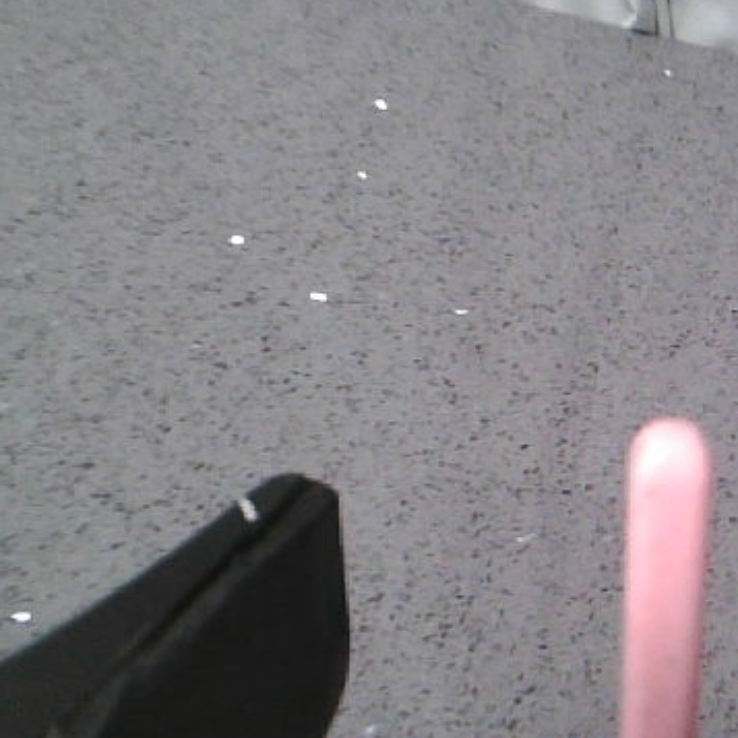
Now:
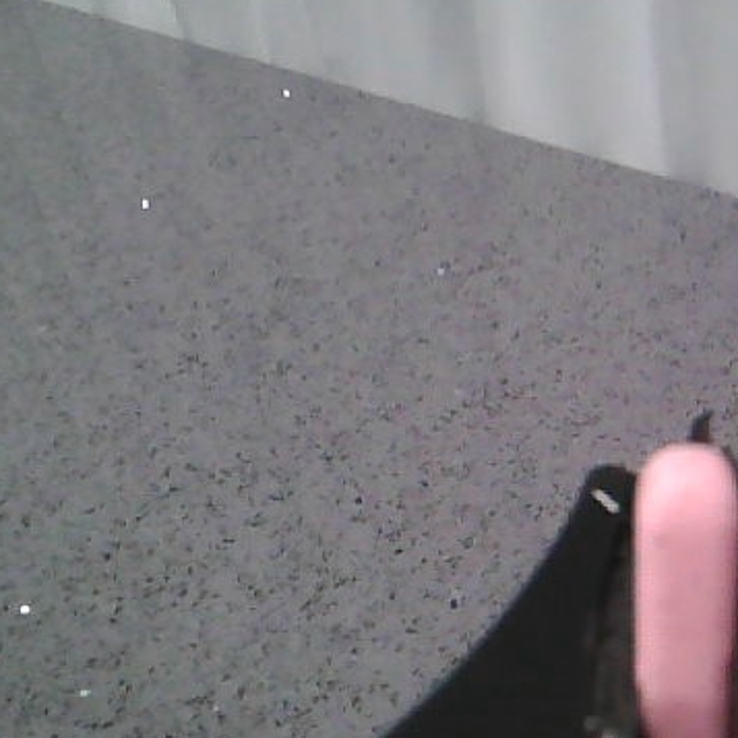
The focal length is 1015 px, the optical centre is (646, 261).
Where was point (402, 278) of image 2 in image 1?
out of view
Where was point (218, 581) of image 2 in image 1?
out of view
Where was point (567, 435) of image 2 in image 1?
[147, 234]
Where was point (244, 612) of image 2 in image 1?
out of view
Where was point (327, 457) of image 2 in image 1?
out of view
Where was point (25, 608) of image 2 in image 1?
out of view
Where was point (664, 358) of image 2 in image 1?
[268, 145]
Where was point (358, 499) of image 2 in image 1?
out of view
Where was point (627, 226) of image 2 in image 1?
[245, 5]
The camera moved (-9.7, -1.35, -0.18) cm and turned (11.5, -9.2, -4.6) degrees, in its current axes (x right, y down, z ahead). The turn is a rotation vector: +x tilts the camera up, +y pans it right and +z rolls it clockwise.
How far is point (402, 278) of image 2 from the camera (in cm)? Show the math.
Same point in image 1: out of view, so can't triangulate
Estimated depth ≈ 51.3 cm
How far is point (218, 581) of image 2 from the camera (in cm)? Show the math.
Same point in image 1: out of view, so can't triangulate
Estimated depth ≈ 36.3 cm
